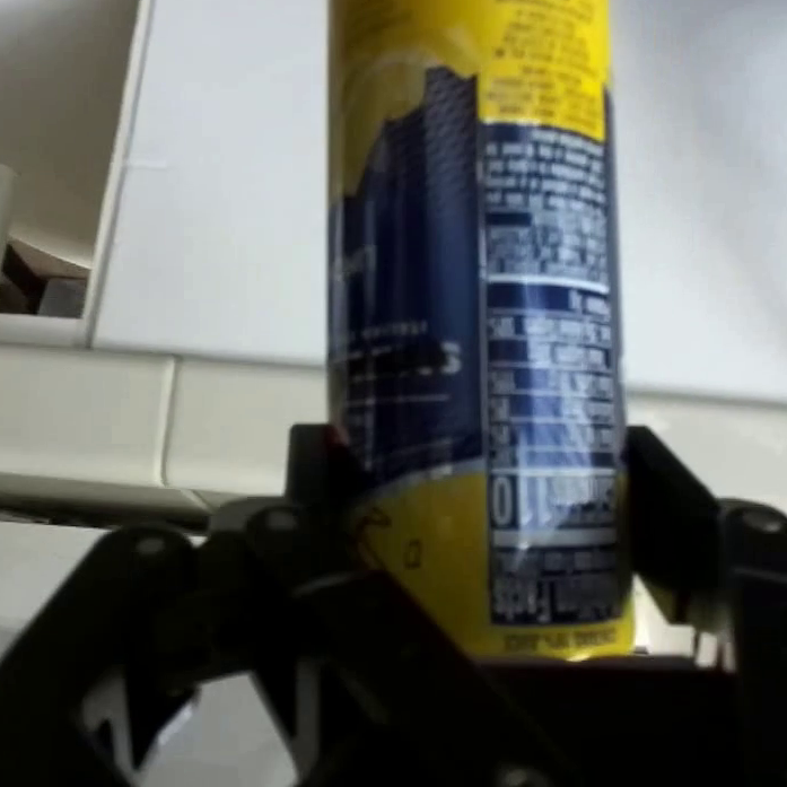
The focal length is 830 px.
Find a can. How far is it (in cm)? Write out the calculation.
Pixel: (423, 313)
Edge pixels: (328, 322), (620, 310)
Span in the image = sqrt((620 - 328)^2 + (322 - 310)^2) = 292 px
Actual span: about 5.1 cm
Depth = focal length * actual span / span in the image = 830 * 5.1 / 292 = 14.5 cm
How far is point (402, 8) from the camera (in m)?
0.147
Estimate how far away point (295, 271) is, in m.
0.442
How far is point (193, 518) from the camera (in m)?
0.537
